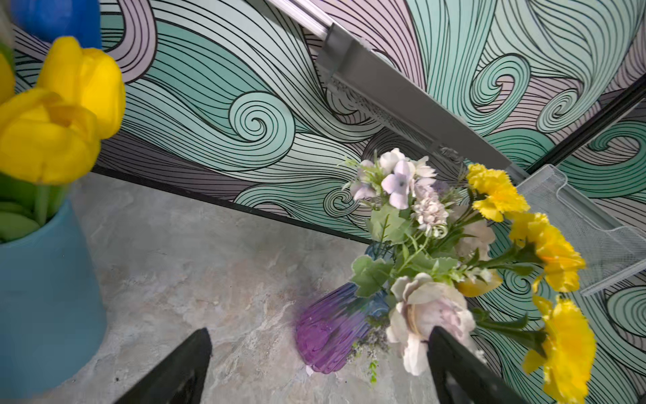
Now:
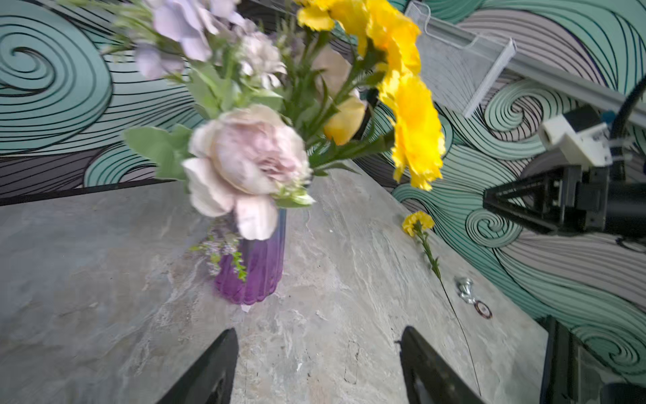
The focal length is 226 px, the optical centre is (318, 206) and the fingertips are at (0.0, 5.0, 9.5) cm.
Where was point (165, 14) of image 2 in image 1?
[390, 178]
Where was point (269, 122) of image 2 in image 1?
[459, 305]
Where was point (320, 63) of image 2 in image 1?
[471, 227]
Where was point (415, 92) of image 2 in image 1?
[575, 323]
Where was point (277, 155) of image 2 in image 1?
[456, 329]
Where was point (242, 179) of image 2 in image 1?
[426, 333]
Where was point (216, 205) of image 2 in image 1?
[399, 337]
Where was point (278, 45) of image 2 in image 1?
[446, 207]
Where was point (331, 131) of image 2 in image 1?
[467, 287]
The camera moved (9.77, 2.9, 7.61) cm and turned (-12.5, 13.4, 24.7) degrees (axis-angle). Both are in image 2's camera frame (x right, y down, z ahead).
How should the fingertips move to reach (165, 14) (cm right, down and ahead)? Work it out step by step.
Same point in image 1: (390, 178)
Lens distortion: small
Corrected for the turn = (390, 178) rotated by (12.5, -13.4, -24.7) degrees = (310, 112)
Shift in x = 310 − 165 = 145 px
Pixels from centre = 310 − 318 = -8 px
Depth = (focal length × move right − pixels from centre × move ahead) / shift = (226 × 9.77 − (-8) × 7.61) / 145 = (2208.02 − (-60.88)) / 145 = 2268.9 / 145 = 15.6 cm
Right of the camera ≈ -10.6 cm
Down from the camera ≈ -12.4 cm
Offset = (right, down, depth) − fingertips = (-10.6, -12.4, 15.6) − (0.0, 5.0, 9.5) = (-10.6, -17.4, 6.1) cm
If I closed now, would that point be between the fingertips? no
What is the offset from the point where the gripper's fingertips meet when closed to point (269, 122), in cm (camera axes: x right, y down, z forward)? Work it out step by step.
Same point in image 1: (459, 305)
Lens distortion: small
Corrected for the turn = (459, 305) rotated by (12.5, -13.4, -24.7) degrees = (405, 198)
Shift in x = 405 − 269 = 136 px
Pixels from centre = 405 − 318 = 87 px
Depth = (focal length × move right − pixels from centre × move ahead) / shift = (226 × 9.77 − 87 × 7.61) / 136 = (2208.02 − 662.07) / 136 = 1545.95 / 136 = 11.4 cm
Right of the camera ≈ -2.5 cm
Down from the camera ≈ -4.0 cm
Offset = (right, down, depth) − fingertips = (-2.5, -4.0, 11.4) − (0.0, 5.0, 9.5) = (-2.5, -9.0, 1.9) cm
If I closed now, would that point be between the fingertips? no
